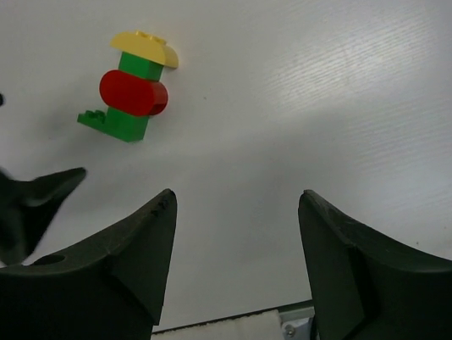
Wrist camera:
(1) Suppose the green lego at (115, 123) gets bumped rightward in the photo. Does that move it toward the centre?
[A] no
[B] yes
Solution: B
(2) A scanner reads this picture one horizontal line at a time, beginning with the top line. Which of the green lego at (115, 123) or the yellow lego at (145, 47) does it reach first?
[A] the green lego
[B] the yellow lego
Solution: B
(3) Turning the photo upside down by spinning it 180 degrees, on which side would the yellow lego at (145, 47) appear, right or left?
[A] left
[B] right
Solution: B
